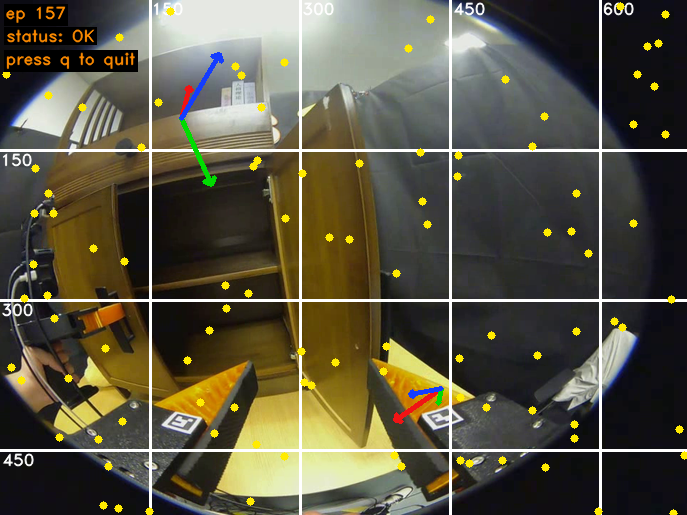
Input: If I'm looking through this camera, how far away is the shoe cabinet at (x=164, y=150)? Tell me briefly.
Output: It's about 27 cm away.
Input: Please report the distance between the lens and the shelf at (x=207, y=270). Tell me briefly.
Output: Looks like 42 cm.
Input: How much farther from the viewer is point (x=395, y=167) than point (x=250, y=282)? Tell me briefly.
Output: Looks like 29 cm.
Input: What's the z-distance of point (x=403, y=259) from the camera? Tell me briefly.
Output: 104 cm or so.
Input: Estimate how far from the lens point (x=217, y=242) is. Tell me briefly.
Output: About 62 cm from the camera.
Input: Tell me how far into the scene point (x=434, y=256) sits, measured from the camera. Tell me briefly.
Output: Looks like 91 cm.
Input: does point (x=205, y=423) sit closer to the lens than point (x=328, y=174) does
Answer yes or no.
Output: yes
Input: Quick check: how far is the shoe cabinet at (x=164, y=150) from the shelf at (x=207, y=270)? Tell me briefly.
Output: It's about 30 cm.
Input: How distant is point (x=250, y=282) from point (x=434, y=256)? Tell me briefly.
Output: Approximately 72 cm.
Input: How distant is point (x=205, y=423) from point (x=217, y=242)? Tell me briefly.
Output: 67 cm
